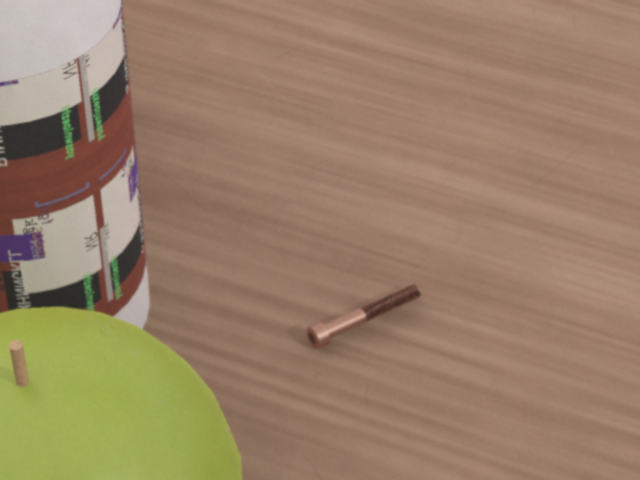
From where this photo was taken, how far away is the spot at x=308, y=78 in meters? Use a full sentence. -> The camera is separated from the spot at x=308, y=78 by 0.488 metres.
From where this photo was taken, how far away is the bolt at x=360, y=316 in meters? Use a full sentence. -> The camera is separated from the bolt at x=360, y=316 by 0.410 metres.
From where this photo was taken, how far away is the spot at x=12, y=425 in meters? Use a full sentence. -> The camera is separated from the spot at x=12, y=425 by 0.294 metres.
